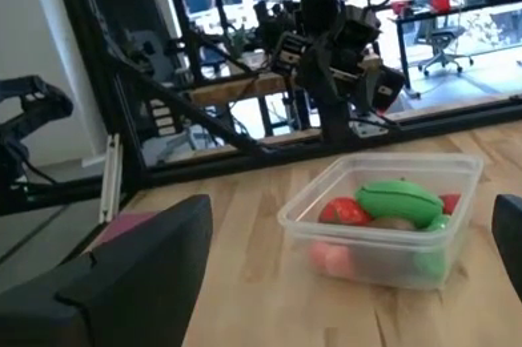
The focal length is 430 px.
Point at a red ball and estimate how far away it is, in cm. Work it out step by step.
Position in the image: (342, 212)
Edges: (323, 209), (367, 213)
Size in pixels = √((367 − 323)² + (213 − 209)²) = 44 px
Physical size ≈ 4.6 cm
Depth = focal length × physical size ÷ size in pixels = 430 × 4.6 ÷ 44 = 45.0 cm
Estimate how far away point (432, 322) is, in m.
0.34
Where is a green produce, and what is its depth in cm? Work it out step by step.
Position in the image: (389, 198)
Edges: (356, 190), (442, 212)
Size in pixels = √((442 − 356)² + (212 − 190)²) = 89 px
Physical size ≈ 8.7 cm
Depth = focal length × physical size ÷ size in pixels = 430 × 8.7 ÷ 89 = 42.0 cm
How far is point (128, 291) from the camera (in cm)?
6.6
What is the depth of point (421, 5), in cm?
432.3
